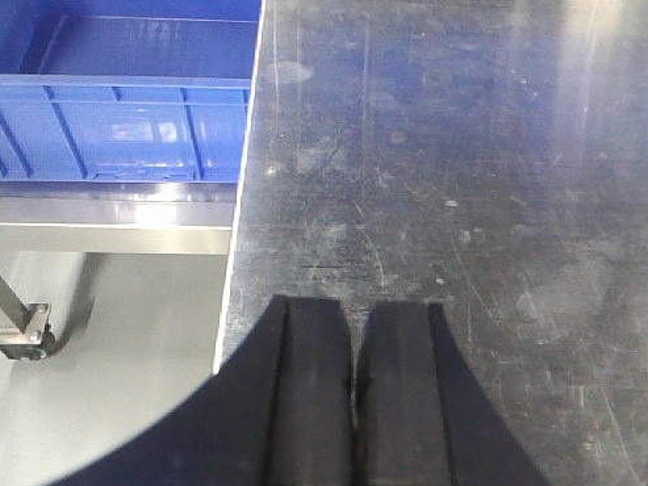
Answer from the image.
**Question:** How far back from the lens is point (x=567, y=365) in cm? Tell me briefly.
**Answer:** The depth is 24.0 cm.

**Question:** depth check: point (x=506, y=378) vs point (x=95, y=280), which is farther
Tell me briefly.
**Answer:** My answer is point (x=95, y=280).

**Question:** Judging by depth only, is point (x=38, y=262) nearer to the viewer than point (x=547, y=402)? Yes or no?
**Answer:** no

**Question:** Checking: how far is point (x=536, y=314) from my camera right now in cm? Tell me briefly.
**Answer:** Its depth is about 25.2 cm.

